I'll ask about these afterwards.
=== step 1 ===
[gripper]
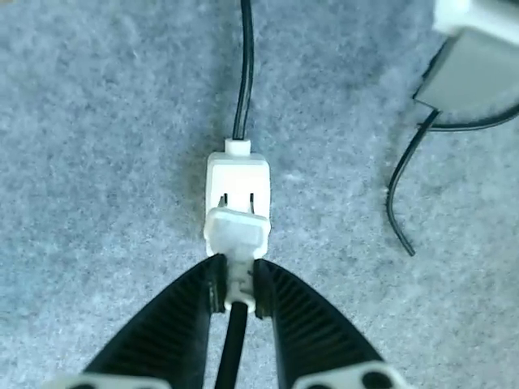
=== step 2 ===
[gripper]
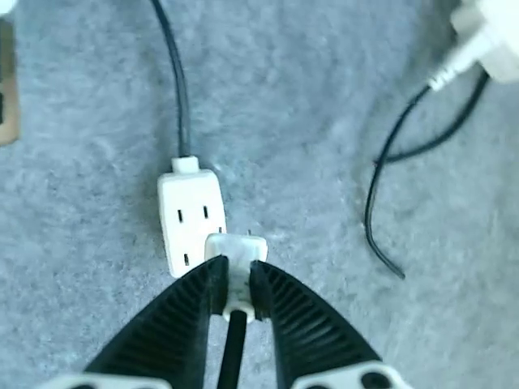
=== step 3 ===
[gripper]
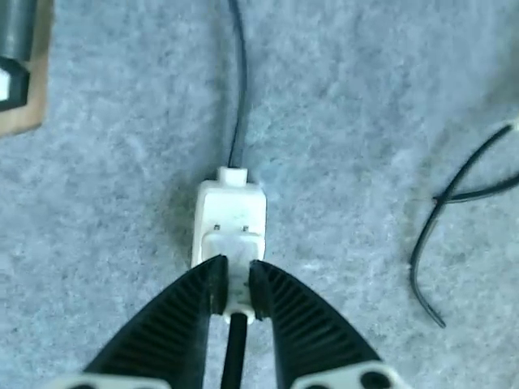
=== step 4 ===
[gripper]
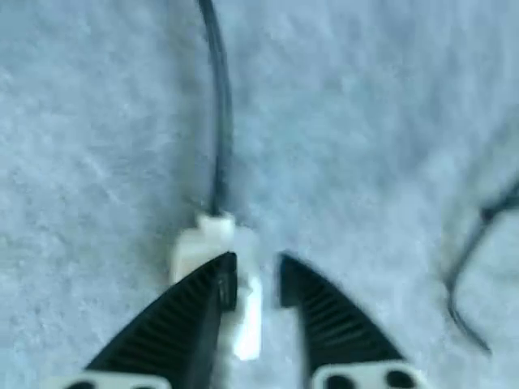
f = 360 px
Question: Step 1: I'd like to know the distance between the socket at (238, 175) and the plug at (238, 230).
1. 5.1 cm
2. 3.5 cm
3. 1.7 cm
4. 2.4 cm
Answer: 2. 3.5 cm

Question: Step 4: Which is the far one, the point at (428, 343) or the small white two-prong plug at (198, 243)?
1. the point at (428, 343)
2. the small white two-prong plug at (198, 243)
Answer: 1. the point at (428, 343)

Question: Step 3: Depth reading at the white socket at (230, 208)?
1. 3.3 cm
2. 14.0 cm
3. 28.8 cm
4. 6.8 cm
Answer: 2. 14.0 cm

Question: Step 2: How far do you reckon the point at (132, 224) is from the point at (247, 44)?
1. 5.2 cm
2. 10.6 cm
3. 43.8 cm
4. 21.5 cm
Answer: 2. 10.6 cm

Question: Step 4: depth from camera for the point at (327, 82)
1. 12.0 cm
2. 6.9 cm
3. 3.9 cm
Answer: 1. 12.0 cm

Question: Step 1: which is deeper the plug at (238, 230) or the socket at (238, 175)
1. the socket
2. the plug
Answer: 1. the socket

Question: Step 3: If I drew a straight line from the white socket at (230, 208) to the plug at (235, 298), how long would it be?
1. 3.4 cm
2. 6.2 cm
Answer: 1. 3.4 cm

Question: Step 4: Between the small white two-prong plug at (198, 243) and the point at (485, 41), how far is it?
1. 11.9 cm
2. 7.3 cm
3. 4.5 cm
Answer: 1. 11.9 cm

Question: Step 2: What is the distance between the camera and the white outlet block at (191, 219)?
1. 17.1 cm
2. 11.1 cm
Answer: 1. 17.1 cm

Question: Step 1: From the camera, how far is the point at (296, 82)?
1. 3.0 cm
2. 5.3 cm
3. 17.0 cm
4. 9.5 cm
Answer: 3. 17.0 cm

